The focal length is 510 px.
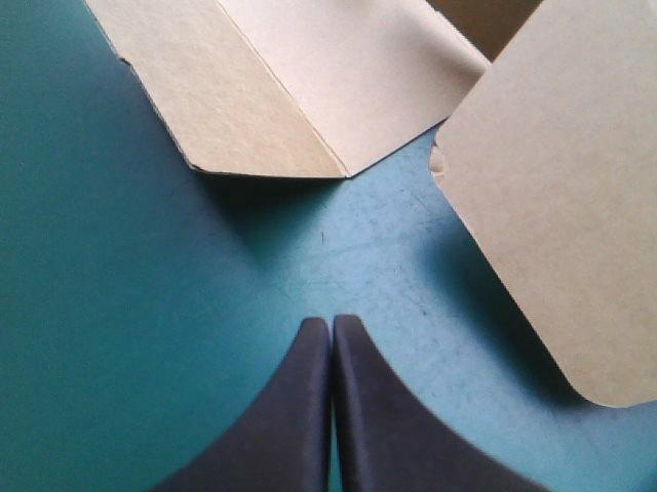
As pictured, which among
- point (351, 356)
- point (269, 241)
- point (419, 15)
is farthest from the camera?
point (419, 15)

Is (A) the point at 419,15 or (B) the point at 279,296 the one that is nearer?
(B) the point at 279,296

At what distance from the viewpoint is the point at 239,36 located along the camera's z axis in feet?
1.01

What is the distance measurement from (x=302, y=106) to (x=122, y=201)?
11.1 centimetres

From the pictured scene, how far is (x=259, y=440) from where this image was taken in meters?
0.07

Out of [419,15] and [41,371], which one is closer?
[41,371]

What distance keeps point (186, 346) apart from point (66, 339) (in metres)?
0.06

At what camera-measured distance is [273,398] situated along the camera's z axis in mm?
82

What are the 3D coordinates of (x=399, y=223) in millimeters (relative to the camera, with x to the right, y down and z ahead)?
(38, 2, 257)

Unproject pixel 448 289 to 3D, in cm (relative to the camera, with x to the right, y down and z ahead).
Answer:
(5.9, 3.3, 24.2)

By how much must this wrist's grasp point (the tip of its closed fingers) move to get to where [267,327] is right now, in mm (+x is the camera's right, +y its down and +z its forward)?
(-29, 19, 122)

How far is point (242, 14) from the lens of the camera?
0.32 metres

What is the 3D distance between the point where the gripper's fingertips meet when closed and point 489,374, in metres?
0.13

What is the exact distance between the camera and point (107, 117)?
29.7 centimetres

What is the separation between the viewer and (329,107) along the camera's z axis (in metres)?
0.29

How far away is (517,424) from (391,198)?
0.387 ft

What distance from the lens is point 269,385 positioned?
3.40 inches

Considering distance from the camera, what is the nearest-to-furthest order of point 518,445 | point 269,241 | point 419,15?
point 518,445 < point 269,241 < point 419,15

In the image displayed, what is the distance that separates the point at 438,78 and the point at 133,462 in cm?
24.6

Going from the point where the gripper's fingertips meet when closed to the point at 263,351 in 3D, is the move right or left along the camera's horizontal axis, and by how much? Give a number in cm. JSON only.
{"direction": "left", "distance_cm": 3.0}

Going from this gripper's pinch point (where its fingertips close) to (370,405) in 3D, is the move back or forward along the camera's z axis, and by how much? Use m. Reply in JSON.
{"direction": "back", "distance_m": 0.041}

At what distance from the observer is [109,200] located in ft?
0.90

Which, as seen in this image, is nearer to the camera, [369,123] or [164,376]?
[164,376]

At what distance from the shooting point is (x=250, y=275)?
0.829 ft

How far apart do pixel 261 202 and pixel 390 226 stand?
69mm

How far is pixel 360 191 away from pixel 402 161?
28 mm

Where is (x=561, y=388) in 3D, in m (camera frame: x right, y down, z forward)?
(0.102, 0.073, 0.221)
